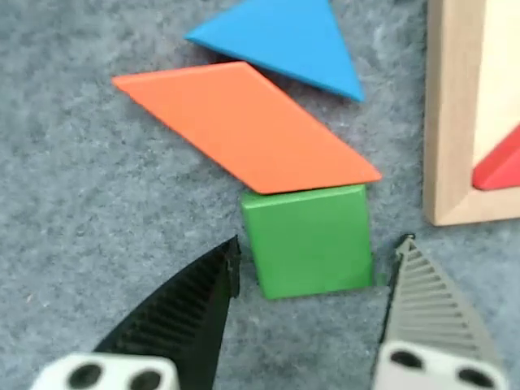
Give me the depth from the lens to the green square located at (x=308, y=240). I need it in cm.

10.6 cm.

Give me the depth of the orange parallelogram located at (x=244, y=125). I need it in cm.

9.5 cm.

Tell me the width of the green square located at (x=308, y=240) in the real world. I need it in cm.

3.4 cm.

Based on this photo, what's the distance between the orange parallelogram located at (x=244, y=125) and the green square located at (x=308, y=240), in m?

0.038 m.

